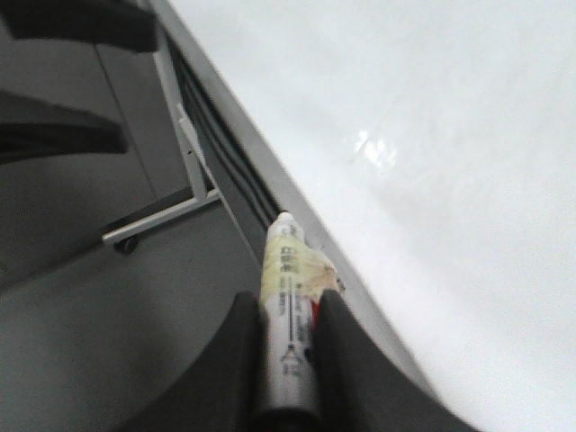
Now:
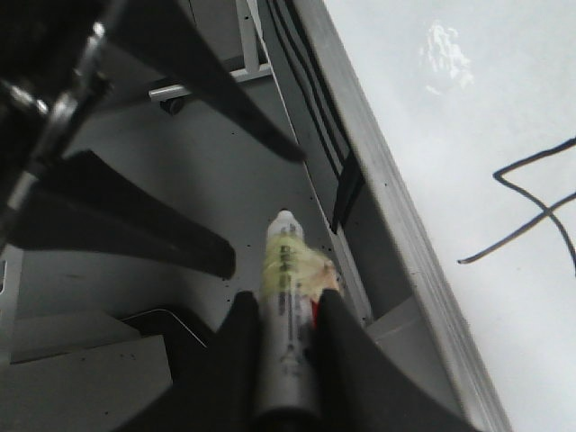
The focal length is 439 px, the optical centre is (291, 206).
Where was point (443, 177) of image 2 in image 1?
[363, 226]
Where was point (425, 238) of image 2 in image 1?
[362, 280]
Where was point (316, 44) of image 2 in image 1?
[242, 148]
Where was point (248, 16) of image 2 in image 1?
[191, 150]
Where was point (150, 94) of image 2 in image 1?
[104, 238]
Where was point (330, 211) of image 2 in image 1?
hidden
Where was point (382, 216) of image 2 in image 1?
hidden
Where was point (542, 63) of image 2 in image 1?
[410, 125]
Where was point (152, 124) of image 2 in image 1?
[107, 267]
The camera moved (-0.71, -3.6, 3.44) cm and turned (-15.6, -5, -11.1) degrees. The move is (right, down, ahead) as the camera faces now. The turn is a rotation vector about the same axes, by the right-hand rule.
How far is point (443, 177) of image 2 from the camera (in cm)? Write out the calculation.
In image 1: (363, 226)
Lens distortion: small
Corrected for the turn = (363, 226) rotated by (15.6, 5, 11.1) degrees = (411, 123)
Disparity in y = 123 − 177 = -54 px
Pixels from centre = 123 − 206 = -83 px
Depth = (focal length × move down − pixels from centre × move ahead) / disparity = (439 × (-3.6) − (-83) × 3.44) / (-54) = (-1580.4 − (-285.52)) / (-54) = -1294.88 / (-54) = 24.0 cm
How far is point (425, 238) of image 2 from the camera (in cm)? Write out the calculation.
In image 1: (362, 280)
Lens distortion: small
Corrected for the turn = (362, 280) rotated by (15.6, 5, 11.1) degrees = (397, 177)
Disparity in y = 177 − 238 = -61 px
Pixels from centre = 177 − 206 = -29 px
Depth = (focal length × move down − pixels from centre × move ahead) / disparity = (439 × (-3.6) − (-29) × 3.44) / (-61) = (-1580.4 − (-99.76)) / (-61) = -1480.64 / (-61) = 24.3 cm
